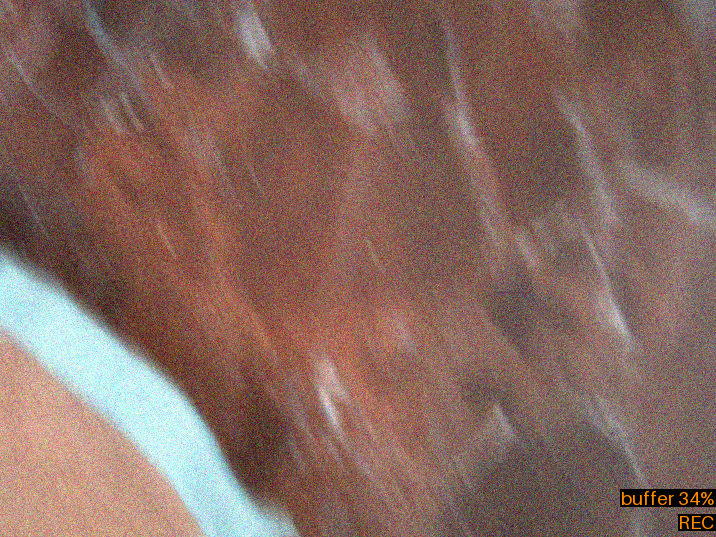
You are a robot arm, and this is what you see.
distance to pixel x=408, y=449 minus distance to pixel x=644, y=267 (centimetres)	-5.2
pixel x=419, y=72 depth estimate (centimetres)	18.4
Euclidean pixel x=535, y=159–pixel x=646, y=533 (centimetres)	14.5
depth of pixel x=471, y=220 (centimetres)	18.6
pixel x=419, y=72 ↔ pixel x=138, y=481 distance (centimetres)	15.6
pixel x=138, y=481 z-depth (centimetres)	9.7
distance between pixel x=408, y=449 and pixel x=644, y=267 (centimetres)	12.3
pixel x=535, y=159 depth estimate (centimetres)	20.1
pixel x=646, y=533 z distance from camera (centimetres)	20.4
